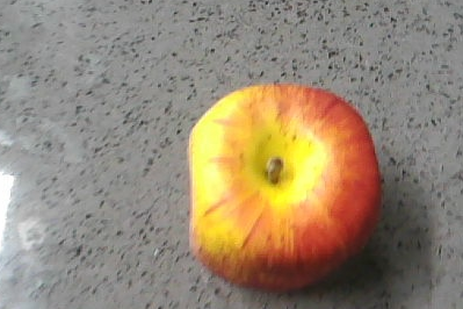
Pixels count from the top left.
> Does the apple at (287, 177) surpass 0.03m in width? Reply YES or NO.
YES
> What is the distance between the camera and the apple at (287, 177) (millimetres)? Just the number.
187
